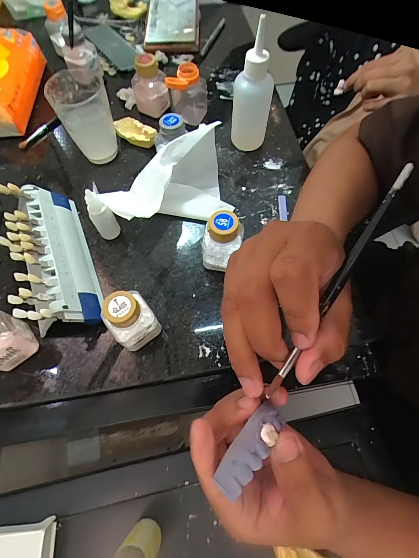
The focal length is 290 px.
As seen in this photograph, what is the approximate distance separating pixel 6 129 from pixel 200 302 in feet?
1.229

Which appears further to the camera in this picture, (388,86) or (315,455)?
(388,86)

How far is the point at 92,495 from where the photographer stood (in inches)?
12.17

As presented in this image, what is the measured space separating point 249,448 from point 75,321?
206mm

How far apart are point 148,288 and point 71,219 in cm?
13.2

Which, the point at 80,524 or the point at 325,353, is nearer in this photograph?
the point at 325,353

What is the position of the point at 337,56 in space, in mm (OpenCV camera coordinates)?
(255, -442, 582)

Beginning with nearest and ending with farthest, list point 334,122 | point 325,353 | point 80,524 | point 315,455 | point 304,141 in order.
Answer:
1. point 325,353
2. point 315,455
3. point 80,524
4. point 334,122
5. point 304,141

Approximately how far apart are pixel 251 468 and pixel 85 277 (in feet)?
0.823

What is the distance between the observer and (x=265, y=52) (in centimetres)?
31.0

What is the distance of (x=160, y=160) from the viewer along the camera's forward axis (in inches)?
12.96

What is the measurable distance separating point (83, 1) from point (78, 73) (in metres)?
0.251

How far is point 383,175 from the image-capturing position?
320 millimetres

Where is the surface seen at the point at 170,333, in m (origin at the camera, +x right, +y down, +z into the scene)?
(-0.041, 0.057, 0.310)

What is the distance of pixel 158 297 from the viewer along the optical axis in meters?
0.326

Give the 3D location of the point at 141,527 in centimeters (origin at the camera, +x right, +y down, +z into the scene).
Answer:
(-6.4, 23.5, 27.7)

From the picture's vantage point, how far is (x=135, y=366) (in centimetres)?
29.6

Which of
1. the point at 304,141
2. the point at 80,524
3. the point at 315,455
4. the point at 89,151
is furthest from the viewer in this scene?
the point at 304,141

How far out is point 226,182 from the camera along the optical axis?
1.286 ft

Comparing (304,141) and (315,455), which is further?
(304,141)

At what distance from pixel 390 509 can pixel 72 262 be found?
1.185 feet

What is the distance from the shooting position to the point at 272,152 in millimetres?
412

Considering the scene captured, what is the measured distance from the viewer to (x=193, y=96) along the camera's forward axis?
0.429m
